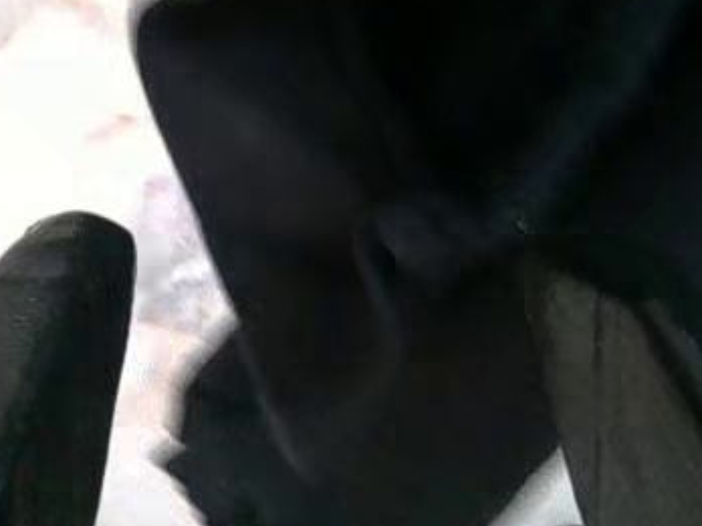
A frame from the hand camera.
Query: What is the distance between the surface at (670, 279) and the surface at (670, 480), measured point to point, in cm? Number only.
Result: 1.9
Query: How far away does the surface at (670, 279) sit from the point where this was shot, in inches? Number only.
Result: 3.1
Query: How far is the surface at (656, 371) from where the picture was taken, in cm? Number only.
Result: 7.0
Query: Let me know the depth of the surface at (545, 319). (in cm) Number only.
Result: 9.3
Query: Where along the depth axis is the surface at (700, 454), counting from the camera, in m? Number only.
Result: 0.065
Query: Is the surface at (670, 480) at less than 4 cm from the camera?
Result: No.
